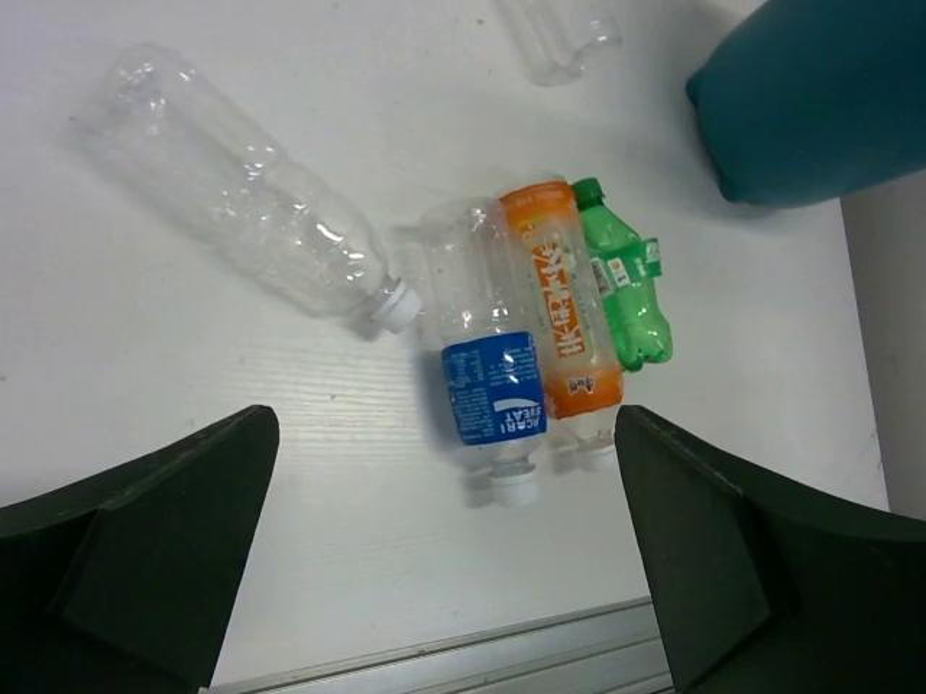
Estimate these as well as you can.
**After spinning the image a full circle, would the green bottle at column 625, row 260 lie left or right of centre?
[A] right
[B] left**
[A] right

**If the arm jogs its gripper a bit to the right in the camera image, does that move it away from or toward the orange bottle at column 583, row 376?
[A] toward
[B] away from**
[A] toward

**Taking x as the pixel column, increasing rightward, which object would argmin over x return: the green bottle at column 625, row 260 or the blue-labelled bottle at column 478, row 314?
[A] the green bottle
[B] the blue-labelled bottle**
[B] the blue-labelled bottle

